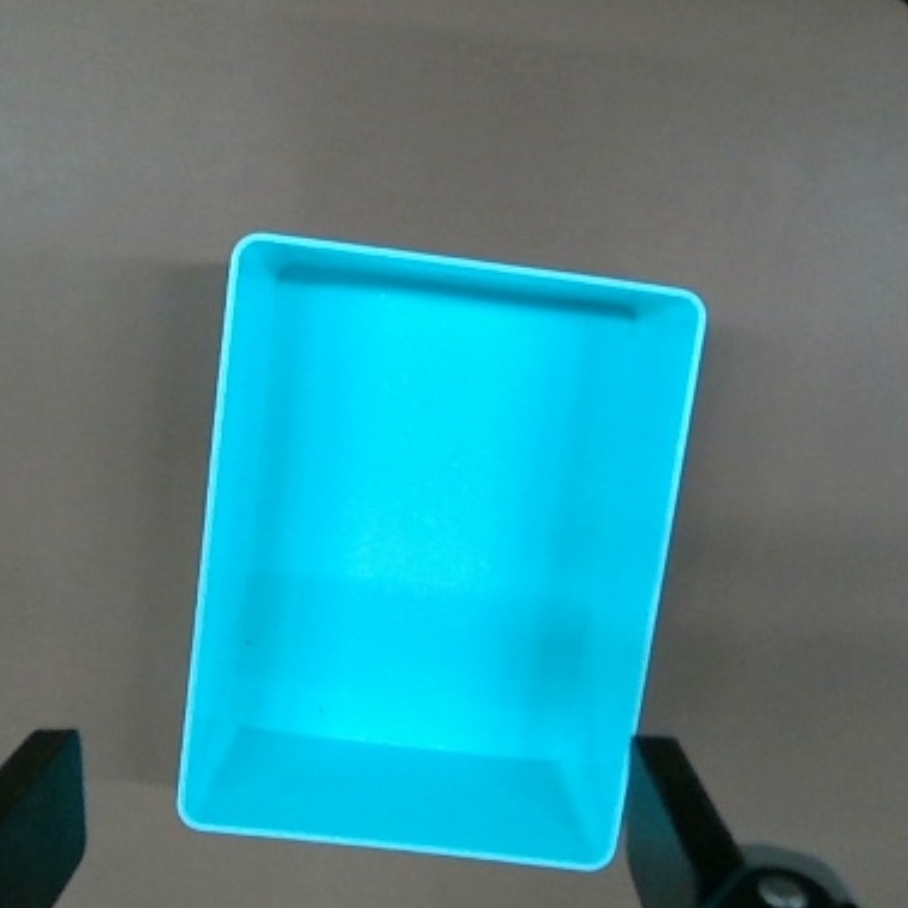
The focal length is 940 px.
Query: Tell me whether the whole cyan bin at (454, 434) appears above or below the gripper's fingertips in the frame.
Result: above
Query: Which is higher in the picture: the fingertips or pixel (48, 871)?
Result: the fingertips
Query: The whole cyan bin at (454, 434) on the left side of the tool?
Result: no
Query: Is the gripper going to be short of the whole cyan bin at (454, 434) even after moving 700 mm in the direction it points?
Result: no
